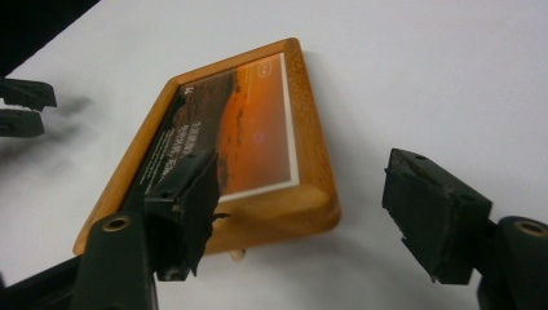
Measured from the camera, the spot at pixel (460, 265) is 2.8 in away.
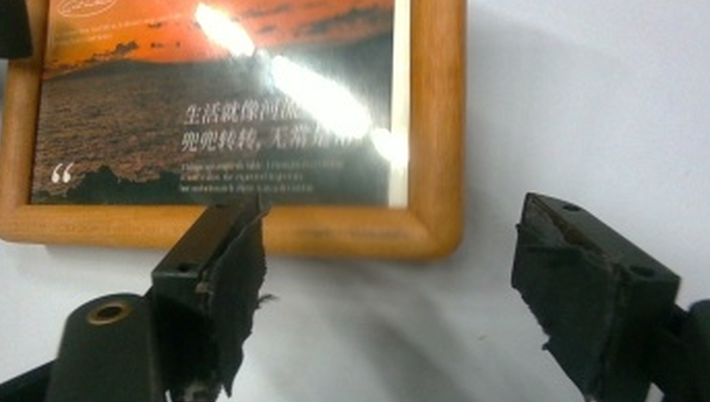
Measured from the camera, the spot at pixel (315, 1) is 5.4 in away.
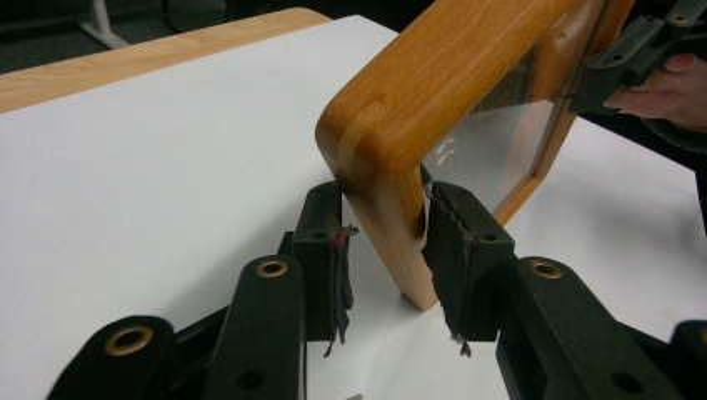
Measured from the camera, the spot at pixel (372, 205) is 3.6 in away.
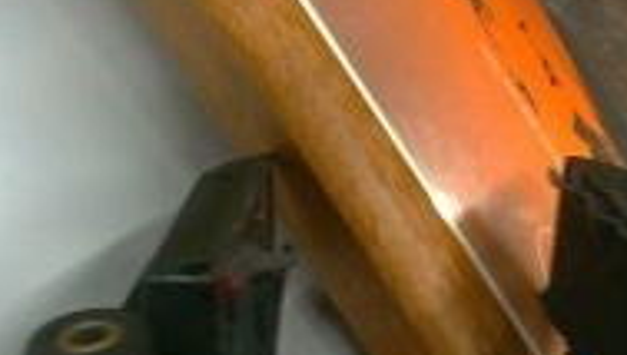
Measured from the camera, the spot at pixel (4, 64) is 5.6 in away.
